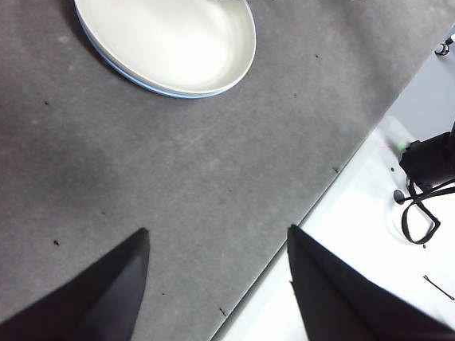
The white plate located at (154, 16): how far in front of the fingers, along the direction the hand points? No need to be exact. 0.32 m
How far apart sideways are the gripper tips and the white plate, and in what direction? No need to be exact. left 0.07 m
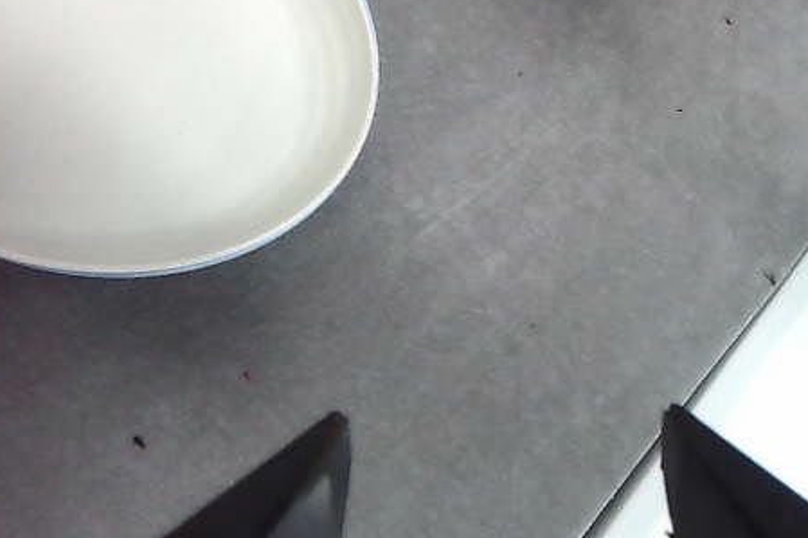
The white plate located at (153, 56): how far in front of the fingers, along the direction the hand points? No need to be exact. 0.23 m
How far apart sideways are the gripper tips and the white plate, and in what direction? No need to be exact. left 0.14 m
